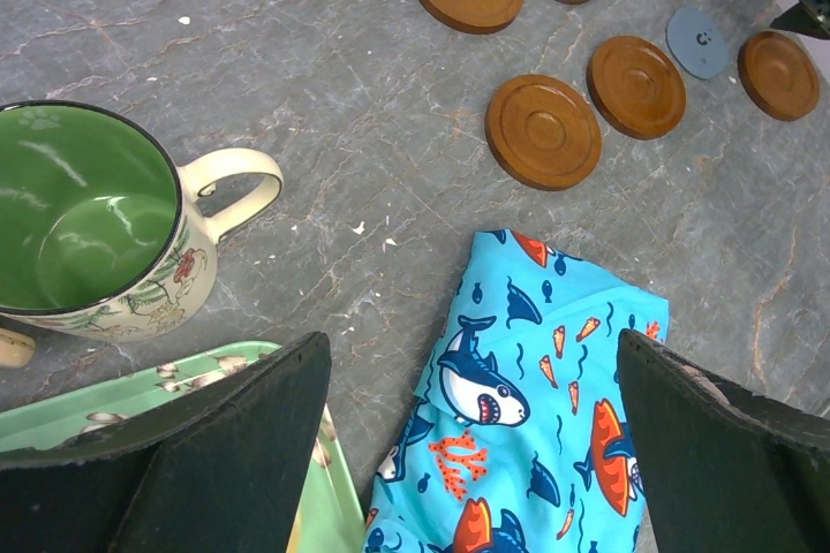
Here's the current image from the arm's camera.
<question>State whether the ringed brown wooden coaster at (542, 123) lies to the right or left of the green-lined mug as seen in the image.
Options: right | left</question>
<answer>right</answer>
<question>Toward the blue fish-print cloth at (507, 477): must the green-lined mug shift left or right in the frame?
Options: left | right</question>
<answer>right</answer>
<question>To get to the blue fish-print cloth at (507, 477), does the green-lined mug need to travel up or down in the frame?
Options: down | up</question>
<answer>down</answer>
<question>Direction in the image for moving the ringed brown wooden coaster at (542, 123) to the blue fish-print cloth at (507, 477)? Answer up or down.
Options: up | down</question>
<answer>down</answer>
